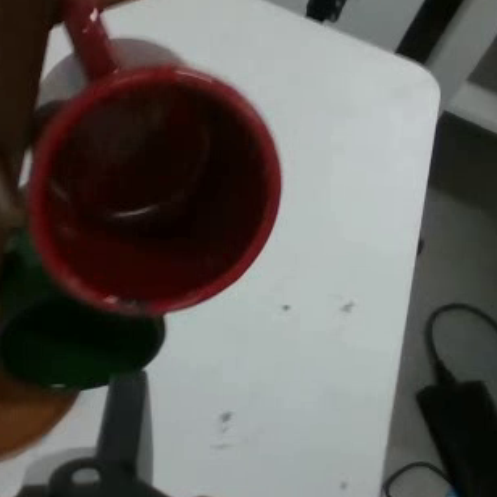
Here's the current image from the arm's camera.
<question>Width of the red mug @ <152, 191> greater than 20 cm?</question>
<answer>no</answer>
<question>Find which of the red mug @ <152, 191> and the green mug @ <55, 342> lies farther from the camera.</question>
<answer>the green mug</answer>
